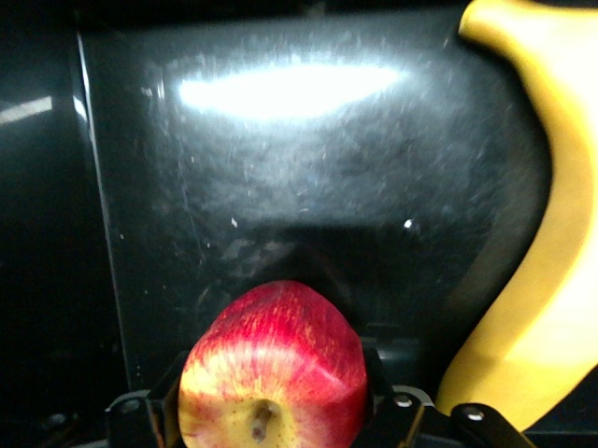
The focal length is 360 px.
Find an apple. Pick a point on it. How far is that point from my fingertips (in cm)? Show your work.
Where the fingertips would meet: pixel (279, 364), depth ≈ 16.4 cm
Apple: pixel (276, 369), depth ≈ 12.0 cm
Forward = object depth − fingertip depth = 12.0 − 16.4 = -4.4 cm
Right of the fingertips ≈ 0.2 cm
Down from the fingertips ≈ -1.5 cm
Straight-line distance = √(forward² + right² + down²) = √((-4.4)² + 0.2² + (-1.5)²) = 4.7 cm
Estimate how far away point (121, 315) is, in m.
0.19
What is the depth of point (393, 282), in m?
0.17
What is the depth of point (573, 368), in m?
0.14
